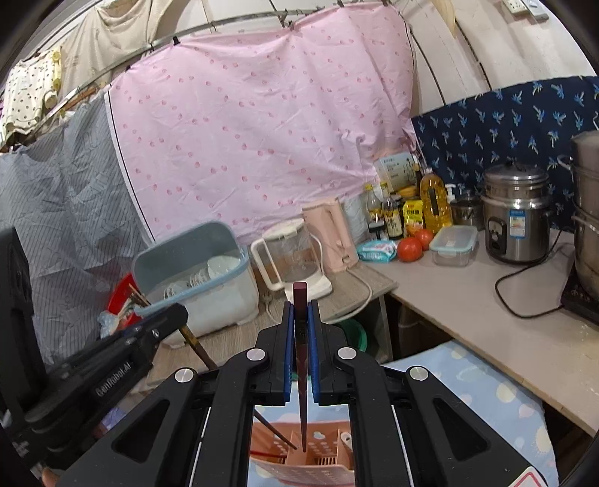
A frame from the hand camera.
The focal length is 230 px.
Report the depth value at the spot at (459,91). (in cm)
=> Somewhere near 65.9 cm.
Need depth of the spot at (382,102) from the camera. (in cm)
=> The depth is 84.6 cm.
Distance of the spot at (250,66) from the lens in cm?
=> Estimated at 70.3 cm.
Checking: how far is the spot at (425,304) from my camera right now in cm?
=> Roughly 52.6 cm from the viewpoint.
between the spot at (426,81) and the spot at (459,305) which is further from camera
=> The spot at (426,81) is further away.
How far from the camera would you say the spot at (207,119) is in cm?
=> That's 71.4 cm.
